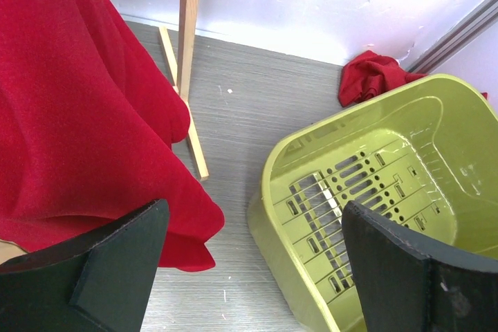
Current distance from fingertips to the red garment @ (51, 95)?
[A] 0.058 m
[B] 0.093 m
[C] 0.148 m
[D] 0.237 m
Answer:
[B]
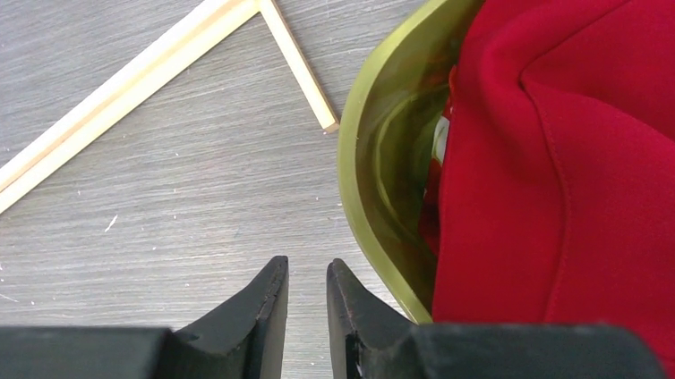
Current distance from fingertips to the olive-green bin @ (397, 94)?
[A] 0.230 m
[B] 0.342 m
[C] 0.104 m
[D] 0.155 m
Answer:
[C]
